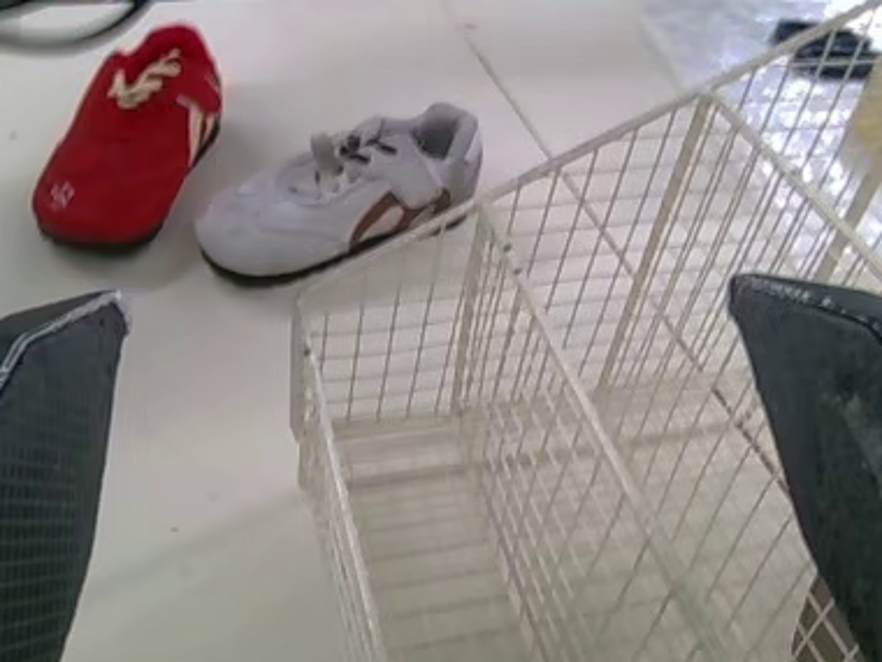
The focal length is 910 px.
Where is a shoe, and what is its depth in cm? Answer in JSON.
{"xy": [367, 184], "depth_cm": 47.1}
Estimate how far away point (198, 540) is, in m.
0.36
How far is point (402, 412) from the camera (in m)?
0.42
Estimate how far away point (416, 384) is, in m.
0.44
